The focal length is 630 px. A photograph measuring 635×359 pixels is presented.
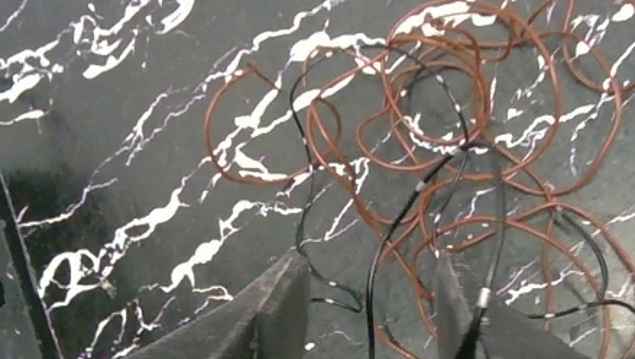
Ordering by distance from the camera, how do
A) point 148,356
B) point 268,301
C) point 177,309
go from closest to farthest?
1. point 148,356
2. point 268,301
3. point 177,309

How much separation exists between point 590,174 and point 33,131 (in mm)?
302

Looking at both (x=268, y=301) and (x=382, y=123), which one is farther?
(x=382, y=123)

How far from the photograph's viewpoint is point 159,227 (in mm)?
319

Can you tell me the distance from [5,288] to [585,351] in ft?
0.96

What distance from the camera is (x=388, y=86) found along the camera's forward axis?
0.949 feet

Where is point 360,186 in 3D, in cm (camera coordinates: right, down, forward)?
(2.0, 0.3, 27.9)

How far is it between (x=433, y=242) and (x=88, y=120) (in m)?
0.21

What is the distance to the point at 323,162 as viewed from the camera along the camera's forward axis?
0.29 metres

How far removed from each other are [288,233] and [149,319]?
79 millimetres

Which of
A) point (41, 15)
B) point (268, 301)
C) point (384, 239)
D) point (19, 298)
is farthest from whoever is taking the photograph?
point (41, 15)

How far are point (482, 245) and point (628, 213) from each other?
58mm

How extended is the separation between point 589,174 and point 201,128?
7.45 inches

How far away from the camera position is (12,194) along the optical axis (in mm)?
369

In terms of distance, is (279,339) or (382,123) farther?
(382,123)

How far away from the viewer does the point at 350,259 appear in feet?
0.89

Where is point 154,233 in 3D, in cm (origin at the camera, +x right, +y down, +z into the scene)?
(-7.8, 2.7, 31.9)

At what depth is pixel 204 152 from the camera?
1.056 feet

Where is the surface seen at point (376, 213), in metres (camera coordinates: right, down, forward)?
(0.026, 0.015, 0.272)

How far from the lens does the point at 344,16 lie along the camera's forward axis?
312 mm

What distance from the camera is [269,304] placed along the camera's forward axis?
10.8 cm

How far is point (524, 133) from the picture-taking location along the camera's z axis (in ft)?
0.83

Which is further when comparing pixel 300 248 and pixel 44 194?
pixel 44 194
